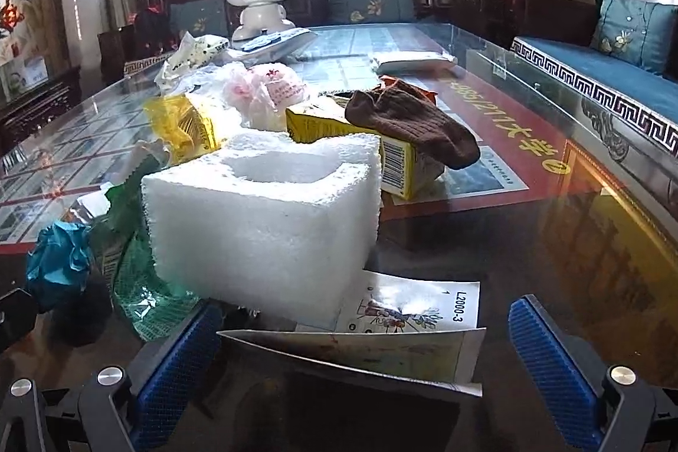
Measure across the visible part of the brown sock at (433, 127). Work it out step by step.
True size: about 8.9 cm
Opposite edges: (354, 92), (478, 148)
Apparent size = sqrt((478 - 354)^2 + (148 - 92)^2) = 136 px
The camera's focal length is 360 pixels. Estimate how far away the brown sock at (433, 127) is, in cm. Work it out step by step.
Depth = focal length * true size / apparent size = 360 * 8.9 / 136 = 23.6 cm
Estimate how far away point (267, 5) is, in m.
1.009
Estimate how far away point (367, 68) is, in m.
0.548
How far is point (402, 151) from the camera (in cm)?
21.0
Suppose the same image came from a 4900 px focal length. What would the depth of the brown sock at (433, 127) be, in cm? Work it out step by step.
Depth = focal length * true size / apparent size = 4900 * 8.9 / 136 = 320.7 cm
